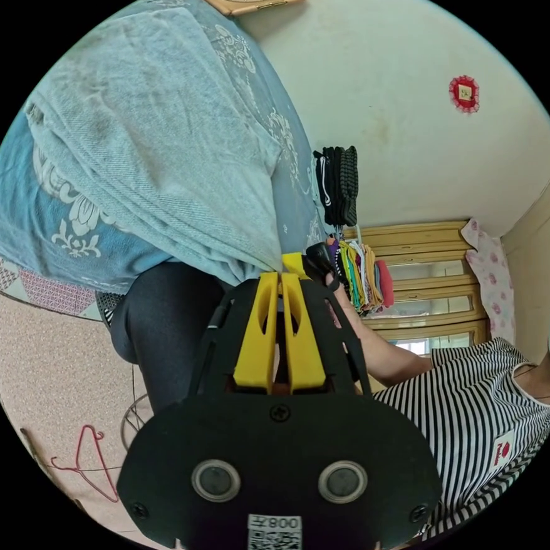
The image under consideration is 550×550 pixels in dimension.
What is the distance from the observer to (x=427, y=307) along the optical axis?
4.389 ft

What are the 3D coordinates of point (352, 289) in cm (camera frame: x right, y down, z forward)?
(42.4, 7.5, 90.0)

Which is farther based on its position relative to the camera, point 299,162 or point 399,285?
point 399,285

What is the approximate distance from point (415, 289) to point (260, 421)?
1.926 m

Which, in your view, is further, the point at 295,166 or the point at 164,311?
the point at 295,166

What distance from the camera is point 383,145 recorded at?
0.828m

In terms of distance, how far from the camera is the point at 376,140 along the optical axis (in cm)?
80.3

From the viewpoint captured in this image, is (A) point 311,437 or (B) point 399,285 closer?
(A) point 311,437

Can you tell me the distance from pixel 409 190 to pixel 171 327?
1776 mm

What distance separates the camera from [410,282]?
4.690 ft

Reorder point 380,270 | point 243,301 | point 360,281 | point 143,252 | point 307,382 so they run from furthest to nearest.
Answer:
point 380,270, point 360,281, point 143,252, point 243,301, point 307,382

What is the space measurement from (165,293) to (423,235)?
2.119 m

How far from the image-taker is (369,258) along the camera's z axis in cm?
89.3

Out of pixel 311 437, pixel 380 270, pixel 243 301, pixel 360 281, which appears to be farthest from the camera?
pixel 380 270

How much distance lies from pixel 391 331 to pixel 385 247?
848 mm

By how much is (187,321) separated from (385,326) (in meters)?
1.828

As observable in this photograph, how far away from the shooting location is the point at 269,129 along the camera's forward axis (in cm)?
41.4

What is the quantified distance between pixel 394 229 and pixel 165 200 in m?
2.040

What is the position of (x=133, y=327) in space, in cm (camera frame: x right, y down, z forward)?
(-16.8, 6.0, 16.3)

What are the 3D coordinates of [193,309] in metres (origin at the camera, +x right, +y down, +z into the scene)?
(-0.092, 0.039, 0.184)

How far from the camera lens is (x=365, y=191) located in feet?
4.168

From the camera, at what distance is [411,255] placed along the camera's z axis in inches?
56.79

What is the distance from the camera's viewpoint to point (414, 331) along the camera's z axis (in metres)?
1.330
